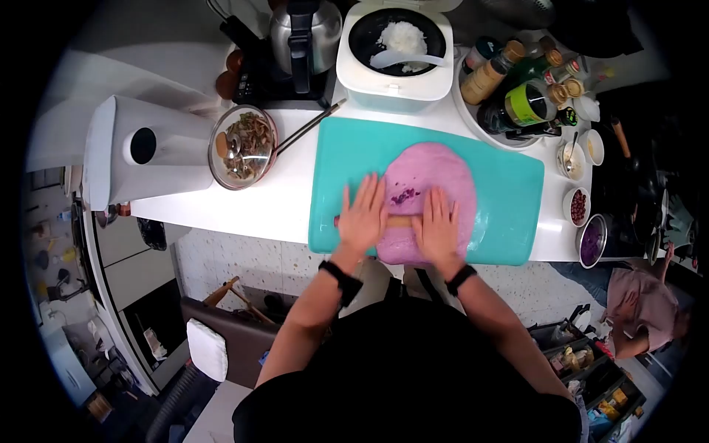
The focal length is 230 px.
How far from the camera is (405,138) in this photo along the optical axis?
0.491 meters

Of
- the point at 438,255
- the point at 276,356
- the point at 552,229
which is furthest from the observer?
the point at 552,229

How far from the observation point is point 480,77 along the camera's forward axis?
340 mm

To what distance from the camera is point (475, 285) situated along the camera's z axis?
40.9 centimetres

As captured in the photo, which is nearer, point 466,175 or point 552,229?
point 466,175

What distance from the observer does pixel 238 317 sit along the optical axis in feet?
3.304

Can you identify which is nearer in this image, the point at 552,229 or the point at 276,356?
the point at 276,356

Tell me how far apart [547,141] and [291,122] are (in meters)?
0.690

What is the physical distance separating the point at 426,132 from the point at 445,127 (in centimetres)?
4.8

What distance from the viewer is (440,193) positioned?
18.25 inches

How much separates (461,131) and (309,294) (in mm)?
489

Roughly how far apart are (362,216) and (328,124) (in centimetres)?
22.4

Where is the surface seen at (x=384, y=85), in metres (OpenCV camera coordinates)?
(0.029, -0.227, 0.331)

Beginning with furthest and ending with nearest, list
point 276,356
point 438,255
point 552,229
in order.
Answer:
point 552,229 → point 438,255 → point 276,356

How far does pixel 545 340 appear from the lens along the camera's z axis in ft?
4.692

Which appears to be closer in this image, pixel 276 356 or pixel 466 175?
pixel 276 356

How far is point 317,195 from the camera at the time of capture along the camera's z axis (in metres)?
0.517

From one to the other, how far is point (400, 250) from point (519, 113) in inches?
15.58

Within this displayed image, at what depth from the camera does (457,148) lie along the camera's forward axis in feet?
1.638

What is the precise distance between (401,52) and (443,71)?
12.7 cm

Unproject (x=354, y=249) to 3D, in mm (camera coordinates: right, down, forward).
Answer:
(-28, 58, 474)

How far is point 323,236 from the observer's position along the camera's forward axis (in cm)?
53.6

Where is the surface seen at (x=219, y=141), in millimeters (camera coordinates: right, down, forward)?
(-329, -177, 401)
